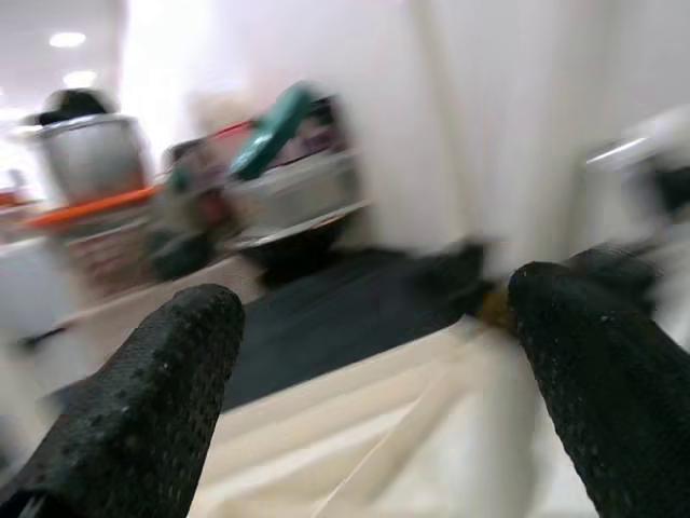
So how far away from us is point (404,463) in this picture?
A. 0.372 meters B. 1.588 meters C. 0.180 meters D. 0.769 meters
A

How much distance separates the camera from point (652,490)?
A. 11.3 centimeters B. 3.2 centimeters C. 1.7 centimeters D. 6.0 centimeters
D

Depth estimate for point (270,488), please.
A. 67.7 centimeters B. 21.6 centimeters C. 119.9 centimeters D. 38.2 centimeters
D

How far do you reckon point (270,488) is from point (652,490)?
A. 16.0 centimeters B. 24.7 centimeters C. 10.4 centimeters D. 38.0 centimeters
D

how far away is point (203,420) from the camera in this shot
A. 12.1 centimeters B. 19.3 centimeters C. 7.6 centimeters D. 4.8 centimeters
C

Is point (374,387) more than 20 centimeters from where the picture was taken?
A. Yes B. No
A

